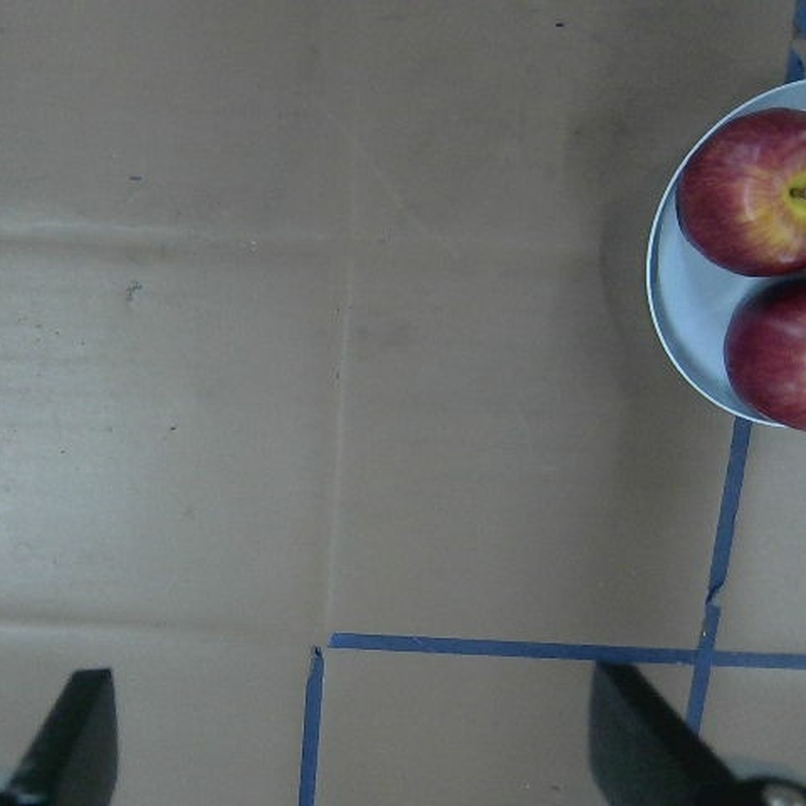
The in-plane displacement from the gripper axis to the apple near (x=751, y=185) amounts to 197 millimeters right and 137 millimeters up.
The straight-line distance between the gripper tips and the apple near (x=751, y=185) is 321 millimeters.
